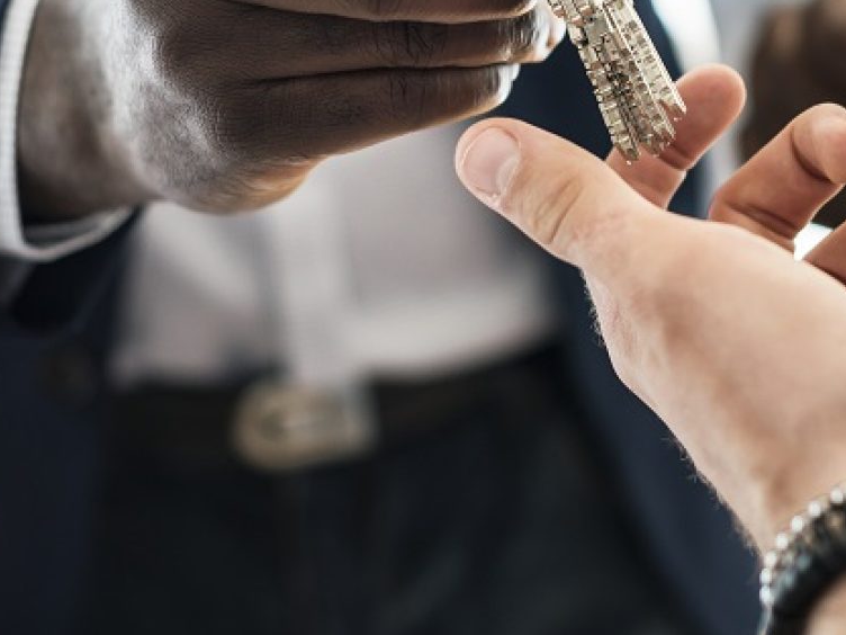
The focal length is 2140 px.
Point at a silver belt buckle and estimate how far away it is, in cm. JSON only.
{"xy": [303, 425], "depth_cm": 65.9}
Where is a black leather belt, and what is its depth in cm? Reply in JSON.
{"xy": [315, 412], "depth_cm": 65.9}
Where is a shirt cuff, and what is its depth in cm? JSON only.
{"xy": [1, 141], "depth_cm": 50.4}
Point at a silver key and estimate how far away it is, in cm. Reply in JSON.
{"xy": [599, 12], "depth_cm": 41.9}
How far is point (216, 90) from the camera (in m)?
0.44
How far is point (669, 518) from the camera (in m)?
0.70
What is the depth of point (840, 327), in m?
0.42
